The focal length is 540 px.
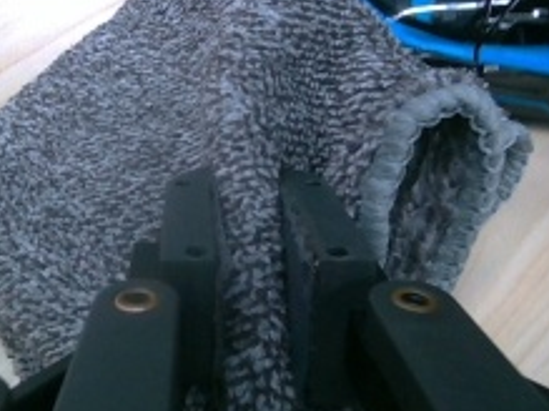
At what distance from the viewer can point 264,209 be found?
0.288ft

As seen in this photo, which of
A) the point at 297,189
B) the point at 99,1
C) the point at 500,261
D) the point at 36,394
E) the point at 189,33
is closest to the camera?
the point at 36,394

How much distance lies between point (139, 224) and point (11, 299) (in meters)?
0.025

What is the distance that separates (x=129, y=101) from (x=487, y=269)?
0.102 m

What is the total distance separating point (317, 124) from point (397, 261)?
0.093 feet

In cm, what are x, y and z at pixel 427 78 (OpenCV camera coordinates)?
(2.5, -2.1, 9.4)

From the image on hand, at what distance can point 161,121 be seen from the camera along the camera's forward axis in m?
0.106

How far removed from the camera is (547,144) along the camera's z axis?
172 mm

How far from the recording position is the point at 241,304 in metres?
0.081

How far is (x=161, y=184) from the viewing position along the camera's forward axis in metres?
0.098

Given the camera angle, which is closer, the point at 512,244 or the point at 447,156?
the point at 447,156

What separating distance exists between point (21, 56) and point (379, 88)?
0.127 m

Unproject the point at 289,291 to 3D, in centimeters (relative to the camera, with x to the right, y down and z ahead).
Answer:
(0.2, 1.3, 8.3)

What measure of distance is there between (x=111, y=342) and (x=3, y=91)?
133 mm

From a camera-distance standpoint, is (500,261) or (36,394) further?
(500,261)

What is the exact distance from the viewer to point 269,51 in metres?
0.099

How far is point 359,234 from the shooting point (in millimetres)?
79

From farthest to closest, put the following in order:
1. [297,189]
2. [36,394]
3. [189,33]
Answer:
[189,33], [297,189], [36,394]

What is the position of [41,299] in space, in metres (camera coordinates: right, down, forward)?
(-0.040, 0.016, 0.088)

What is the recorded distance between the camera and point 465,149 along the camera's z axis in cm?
9.8

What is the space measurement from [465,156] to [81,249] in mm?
68

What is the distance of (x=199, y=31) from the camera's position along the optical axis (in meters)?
0.116

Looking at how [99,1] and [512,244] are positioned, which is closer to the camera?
[512,244]
